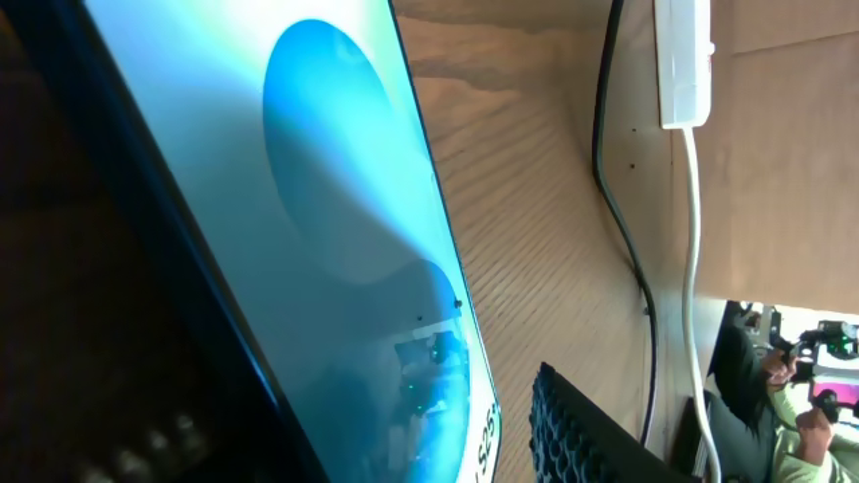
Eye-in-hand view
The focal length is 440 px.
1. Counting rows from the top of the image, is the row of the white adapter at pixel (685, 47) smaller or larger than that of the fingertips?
Smaller
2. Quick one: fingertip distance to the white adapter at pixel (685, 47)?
~12.0 inches
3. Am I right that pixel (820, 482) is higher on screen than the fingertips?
No
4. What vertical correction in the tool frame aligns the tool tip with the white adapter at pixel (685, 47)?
Up: 2.4 inches
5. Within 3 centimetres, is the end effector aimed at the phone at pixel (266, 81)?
No
